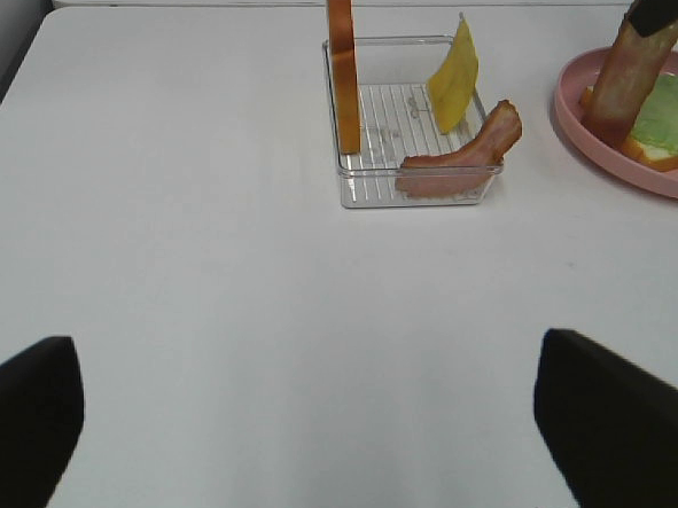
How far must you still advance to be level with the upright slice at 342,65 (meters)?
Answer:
0.368 m
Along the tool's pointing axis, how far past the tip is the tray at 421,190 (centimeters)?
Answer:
34.9 cm
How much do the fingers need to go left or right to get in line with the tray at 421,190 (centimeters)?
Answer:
9.9 cm to the right
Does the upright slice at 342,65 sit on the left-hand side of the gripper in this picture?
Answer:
No
